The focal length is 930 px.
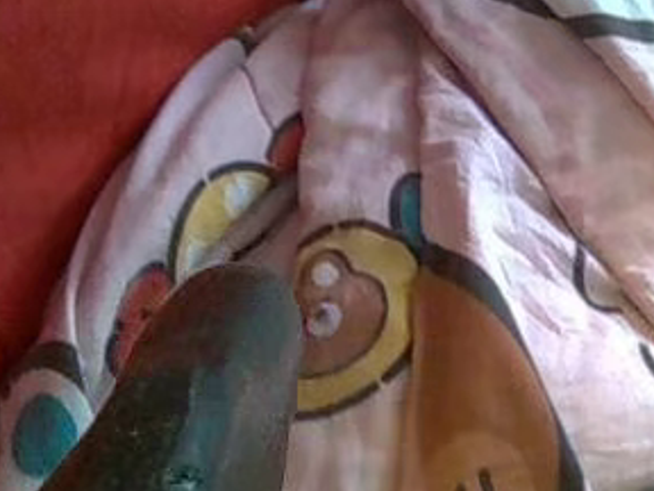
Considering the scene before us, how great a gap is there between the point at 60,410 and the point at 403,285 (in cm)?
12.9

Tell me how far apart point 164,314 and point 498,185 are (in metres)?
0.261

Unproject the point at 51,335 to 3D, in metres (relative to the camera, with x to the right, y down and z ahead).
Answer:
(-0.098, 0.032, 0.342)

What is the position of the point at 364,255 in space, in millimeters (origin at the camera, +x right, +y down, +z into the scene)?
(14, 4, 336)

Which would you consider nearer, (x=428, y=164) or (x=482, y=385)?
(x=482, y=385)

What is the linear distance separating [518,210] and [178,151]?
0.444ft

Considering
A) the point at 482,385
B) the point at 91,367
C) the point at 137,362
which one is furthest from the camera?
the point at 91,367

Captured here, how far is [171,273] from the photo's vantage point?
0.357 meters

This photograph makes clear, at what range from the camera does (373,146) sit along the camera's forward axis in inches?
14.13

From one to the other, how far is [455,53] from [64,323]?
182mm

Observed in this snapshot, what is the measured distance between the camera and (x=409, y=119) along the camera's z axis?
1.191 feet

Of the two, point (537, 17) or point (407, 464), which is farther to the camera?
point (537, 17)

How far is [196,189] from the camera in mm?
363

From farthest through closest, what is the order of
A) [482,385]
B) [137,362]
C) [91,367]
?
[91,367]
[482,385]
[137,362]

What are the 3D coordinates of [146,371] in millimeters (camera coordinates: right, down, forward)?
(-15, 11, 79)

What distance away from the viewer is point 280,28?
1.349 ft

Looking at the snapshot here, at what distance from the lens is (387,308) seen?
1.060 ft

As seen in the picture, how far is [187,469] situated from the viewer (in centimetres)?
6.6

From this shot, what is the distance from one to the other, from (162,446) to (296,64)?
1.122 ft

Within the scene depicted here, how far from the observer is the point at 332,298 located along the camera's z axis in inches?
13.04

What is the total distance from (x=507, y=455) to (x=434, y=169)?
11.1 cm

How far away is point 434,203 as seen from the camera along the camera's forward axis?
0.336 m
